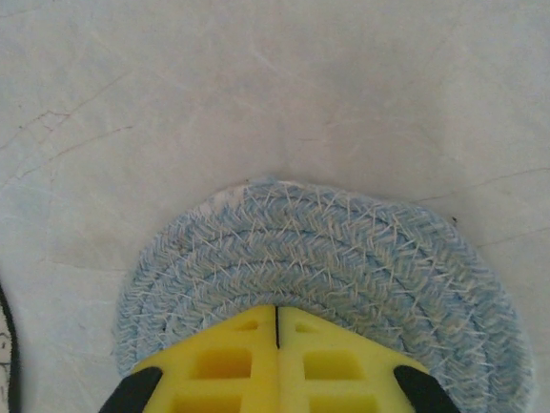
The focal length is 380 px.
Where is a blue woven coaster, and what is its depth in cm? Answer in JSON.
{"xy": [380, 267], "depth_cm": 8.6}
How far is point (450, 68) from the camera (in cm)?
7.6
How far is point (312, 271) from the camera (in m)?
0.09
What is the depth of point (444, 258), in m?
0.08
